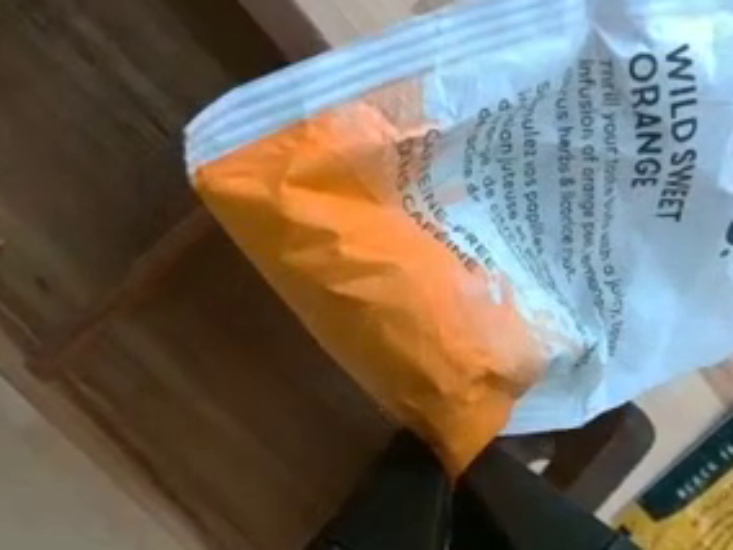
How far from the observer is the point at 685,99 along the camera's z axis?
0.09 meters

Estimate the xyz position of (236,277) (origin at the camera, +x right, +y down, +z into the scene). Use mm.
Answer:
(-29, 1, 191)

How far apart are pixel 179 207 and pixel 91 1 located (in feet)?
0.15

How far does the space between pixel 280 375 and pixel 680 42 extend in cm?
12.5

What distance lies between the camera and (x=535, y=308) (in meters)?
0.10

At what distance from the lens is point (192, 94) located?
0.19 metres

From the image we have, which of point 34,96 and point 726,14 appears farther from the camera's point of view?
point 34,96

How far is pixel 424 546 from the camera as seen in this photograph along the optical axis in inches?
2.81

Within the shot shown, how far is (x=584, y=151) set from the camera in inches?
3.69

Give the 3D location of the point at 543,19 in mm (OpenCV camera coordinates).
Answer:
(19, -27, 91)

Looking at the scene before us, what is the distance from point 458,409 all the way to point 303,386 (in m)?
0.11

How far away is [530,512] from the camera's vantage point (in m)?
0.08

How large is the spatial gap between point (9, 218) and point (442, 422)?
0.12 m

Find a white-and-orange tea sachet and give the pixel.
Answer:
(551, 179)

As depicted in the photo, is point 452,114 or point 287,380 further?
point 287,380

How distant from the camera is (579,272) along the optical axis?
9.7cm

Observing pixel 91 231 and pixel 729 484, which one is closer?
pixel 91 231

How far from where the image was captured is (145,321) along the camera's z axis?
186 mm
